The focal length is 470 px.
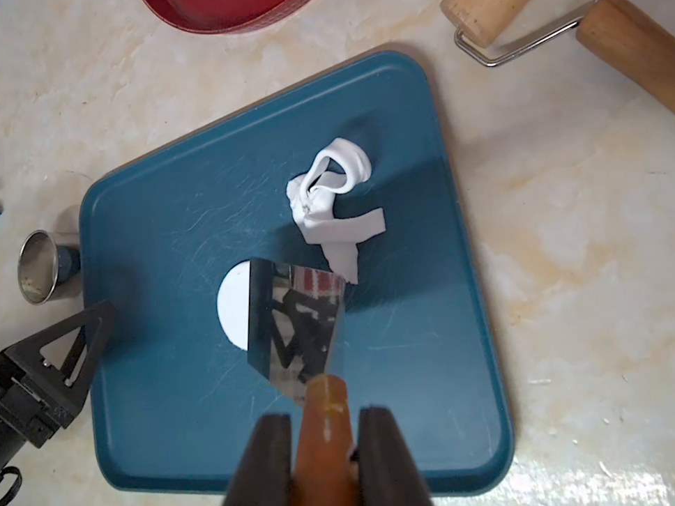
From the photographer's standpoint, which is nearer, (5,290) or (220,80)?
(220,80)

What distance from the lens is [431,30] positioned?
31.0 cm

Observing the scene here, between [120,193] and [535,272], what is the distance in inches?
14.96

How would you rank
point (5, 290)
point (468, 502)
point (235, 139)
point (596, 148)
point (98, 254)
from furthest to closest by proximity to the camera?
point (5, 290) → point (98, 254) → point (235, 139) → point (468, 502) → point (596, 148)

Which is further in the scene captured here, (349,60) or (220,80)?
(220,80)

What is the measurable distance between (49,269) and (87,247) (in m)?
0.044

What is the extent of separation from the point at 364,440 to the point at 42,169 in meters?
0.584

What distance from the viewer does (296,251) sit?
0.357 m

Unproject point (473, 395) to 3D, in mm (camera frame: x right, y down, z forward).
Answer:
(82, 78, 302)

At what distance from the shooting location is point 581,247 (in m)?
0.275

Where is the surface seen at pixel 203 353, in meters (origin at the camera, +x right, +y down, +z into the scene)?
(-0.112, 0.075, 0.400)

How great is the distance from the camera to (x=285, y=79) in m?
0.367

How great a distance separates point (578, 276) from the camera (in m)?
0.276

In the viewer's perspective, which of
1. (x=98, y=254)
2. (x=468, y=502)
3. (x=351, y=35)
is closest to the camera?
(x=468, y=502)

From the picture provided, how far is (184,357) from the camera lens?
411mm

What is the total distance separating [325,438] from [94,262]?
0.461 meters

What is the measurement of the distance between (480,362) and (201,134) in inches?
10.86

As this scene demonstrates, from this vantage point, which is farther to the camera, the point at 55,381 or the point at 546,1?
the point at 55,381

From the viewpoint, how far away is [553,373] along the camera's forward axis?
11.22 inches

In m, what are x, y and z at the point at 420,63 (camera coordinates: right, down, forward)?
(0.058, -0.125, 0.315)

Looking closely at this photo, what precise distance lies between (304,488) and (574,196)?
252mm

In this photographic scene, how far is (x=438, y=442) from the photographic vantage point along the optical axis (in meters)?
0.313

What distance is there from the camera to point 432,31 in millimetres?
310
